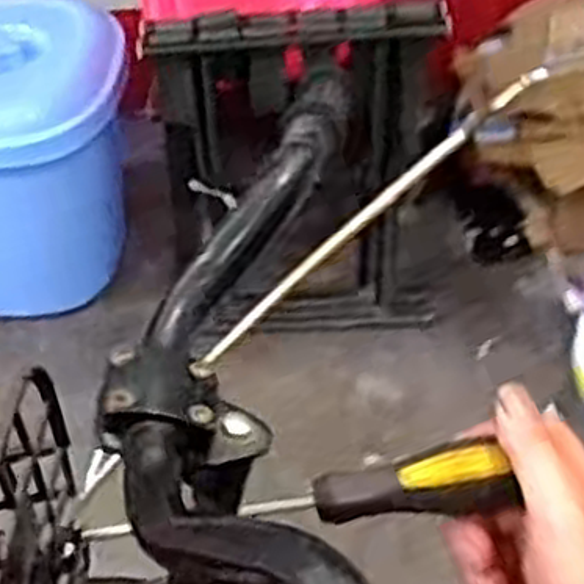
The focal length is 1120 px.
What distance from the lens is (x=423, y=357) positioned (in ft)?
4.63

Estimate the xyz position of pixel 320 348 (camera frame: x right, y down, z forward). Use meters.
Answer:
(0.035, 0.071, 1.420)

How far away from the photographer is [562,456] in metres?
0.48

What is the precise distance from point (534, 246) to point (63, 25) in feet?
2.27

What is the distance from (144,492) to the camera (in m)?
0.39

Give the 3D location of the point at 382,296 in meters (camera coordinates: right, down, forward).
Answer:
(0.113, 0.006, 1.426)

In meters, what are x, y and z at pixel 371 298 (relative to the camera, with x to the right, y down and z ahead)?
(0.100, 0.008, 1.429)

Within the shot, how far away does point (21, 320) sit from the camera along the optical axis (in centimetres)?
145.4

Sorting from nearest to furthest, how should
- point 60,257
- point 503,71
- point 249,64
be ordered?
point 249,64
point 60,257
point 503,71

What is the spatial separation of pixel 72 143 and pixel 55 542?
0.91 m

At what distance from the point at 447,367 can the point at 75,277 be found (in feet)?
1.58

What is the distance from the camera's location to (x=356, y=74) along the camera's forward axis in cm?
121.2

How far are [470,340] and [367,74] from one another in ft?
1.45

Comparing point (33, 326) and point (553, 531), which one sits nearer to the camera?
point (553, 531)

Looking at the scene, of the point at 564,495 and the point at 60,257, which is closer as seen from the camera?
the point at 564,495

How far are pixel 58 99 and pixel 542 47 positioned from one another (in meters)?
0.68

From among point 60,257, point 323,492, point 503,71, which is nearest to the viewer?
point 323,492

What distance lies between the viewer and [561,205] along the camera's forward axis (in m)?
1.53

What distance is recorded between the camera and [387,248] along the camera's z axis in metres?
1.42

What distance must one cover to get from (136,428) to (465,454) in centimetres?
15.8

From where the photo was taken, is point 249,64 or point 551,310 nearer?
point 249,64

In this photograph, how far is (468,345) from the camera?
1.46m

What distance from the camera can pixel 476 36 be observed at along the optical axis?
1666mm
